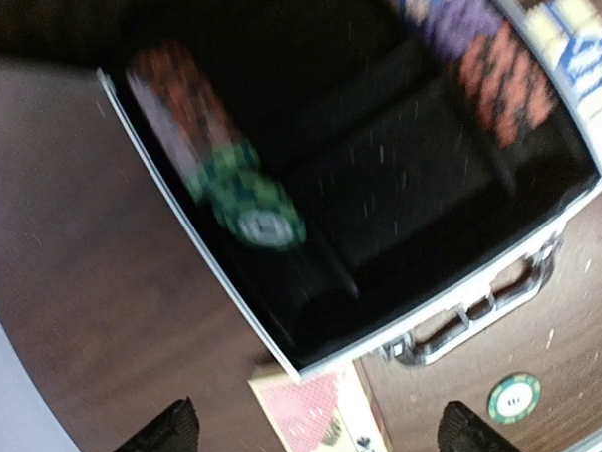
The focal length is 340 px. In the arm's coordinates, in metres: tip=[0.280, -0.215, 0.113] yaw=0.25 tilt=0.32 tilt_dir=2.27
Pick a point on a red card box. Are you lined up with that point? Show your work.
Red card box: pixel (321, 430)
Going straight down, the gripper lands at: (338, 337)
Error right in the image ~ -0.010 m
Error up in the image ~ -0.073 m
Image right, in the arm's axes = (cos(yaw), sin(yaw)) = (cos(0.25), sin(0.25)) = (0.969, 0.247)
Image up, in the arm's axes = (-sin(yaw), cos(yaw)) = (-0.247, 0.969)
Move = error right * image right + error up * image up = -0.010 * (0.969, 0.247) + (-0.073) * (-0.247, 0.969) = (0.008, -0.073) m
Target = tip + move = (0.280, -0.215) + (0.008, -0.073) = (0.288, -0.288) m
Distance to move = sqrt(0.008**2 + (-0.073)**2) = 0.073 m
Lined up (within 0.02 m)? 0.073 >= 0.02, so no
